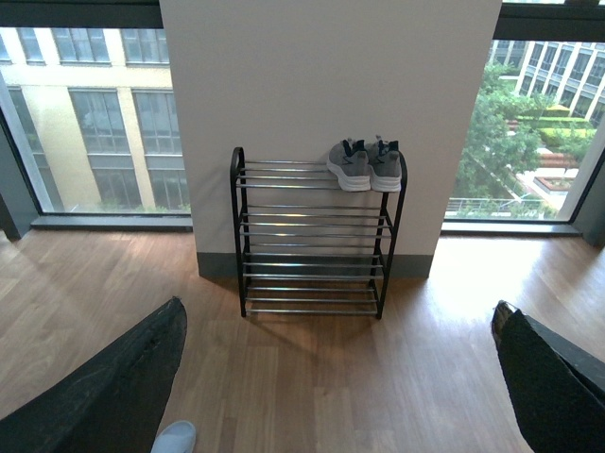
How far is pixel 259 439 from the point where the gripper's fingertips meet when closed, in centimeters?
91.0

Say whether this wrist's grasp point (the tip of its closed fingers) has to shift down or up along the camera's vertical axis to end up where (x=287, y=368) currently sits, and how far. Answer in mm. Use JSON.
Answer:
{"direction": "down", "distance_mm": 357}

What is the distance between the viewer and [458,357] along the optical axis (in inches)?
41.75

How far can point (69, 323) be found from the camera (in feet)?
3.838

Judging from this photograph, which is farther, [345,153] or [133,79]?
[133,79]

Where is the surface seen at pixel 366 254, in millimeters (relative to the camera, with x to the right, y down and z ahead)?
(230, 85, 1364)

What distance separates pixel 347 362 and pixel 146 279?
77.5 centimetres

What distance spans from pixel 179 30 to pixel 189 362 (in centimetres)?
89.2

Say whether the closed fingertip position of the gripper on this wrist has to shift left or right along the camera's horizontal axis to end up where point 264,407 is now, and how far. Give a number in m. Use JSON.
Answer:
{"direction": "left", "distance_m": 0.104}

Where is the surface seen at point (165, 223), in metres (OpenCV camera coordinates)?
(-0.615, -0.034, 1.699)

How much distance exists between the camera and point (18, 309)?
1.226 meters

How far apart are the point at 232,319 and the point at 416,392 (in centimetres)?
57.5

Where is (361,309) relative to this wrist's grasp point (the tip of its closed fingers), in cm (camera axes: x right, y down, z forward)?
(18.2, 23.1, 111.5)

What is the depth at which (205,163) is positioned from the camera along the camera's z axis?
46.78 inches

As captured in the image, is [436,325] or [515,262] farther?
[515,262]

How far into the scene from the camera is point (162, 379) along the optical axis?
87 mm

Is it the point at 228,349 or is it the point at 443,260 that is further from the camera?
the point at 443,260

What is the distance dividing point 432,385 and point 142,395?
1.054m

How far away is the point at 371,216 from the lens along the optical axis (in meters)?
1.286

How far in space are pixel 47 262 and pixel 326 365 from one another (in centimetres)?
115.2

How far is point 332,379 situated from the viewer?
3.297 ft

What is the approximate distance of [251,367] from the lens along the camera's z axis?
103.8 cm

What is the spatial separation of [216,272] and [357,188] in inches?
25.15

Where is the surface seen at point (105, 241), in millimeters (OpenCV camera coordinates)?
(-825, 43, 1573)

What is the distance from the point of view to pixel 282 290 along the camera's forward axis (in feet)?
4.161
